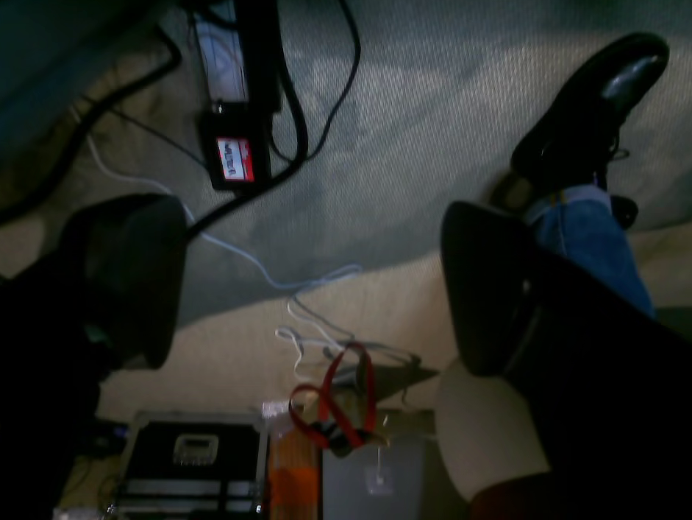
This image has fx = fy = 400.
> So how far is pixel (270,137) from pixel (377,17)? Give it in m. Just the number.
0.237
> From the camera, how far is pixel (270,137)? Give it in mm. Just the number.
663
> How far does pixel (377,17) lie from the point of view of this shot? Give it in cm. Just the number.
54.5
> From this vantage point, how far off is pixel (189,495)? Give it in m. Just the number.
1.265
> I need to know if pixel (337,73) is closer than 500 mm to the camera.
No.
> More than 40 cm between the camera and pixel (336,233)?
Yes.
